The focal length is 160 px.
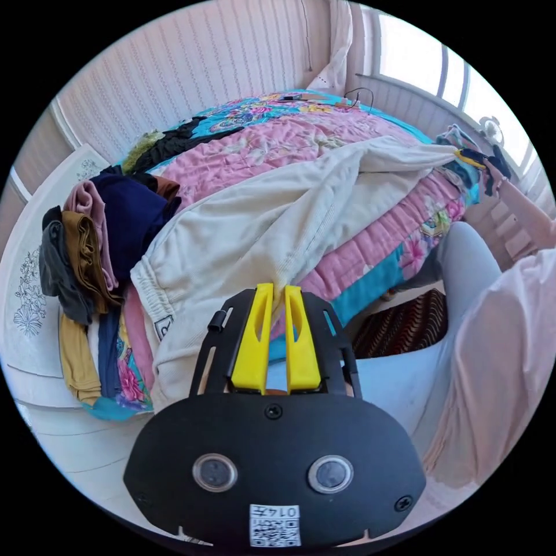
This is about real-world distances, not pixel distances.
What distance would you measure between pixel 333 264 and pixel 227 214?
0.26 meters

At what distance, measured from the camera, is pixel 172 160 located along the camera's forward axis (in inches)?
22.14

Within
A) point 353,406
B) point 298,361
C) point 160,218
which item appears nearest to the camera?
point 353,406

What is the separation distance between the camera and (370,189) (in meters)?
0.36

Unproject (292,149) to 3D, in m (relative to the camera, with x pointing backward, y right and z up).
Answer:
(-0.489, 0.045, 0.507)

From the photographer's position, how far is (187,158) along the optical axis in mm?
531

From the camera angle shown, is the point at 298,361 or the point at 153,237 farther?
the point at 153,237

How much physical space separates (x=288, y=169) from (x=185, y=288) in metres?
0.41

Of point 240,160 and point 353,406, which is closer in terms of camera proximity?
point 353,406

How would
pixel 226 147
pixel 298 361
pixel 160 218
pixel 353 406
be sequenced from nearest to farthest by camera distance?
1. pixel 353 406
2. pixel 298 361
3. pixel 160 218
4. pixel 226 147

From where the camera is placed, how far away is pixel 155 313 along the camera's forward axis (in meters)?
0.27

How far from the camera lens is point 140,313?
0.31 m

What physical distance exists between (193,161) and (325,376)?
0.81 meters

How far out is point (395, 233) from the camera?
34.9cm

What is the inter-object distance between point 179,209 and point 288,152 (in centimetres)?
42.5

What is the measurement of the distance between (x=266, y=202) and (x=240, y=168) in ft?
0.79

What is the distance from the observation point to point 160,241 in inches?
12.23

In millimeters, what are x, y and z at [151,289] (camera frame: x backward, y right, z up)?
(-278, -270, -12)

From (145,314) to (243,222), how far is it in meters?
0.29

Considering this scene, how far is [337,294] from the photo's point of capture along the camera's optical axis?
12.83 inches

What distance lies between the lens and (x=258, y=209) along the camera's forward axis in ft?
1.15

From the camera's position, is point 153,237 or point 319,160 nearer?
point 153,237

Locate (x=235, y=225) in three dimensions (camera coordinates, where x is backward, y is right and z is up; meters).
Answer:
(-0.334, -0.099, 0.127)
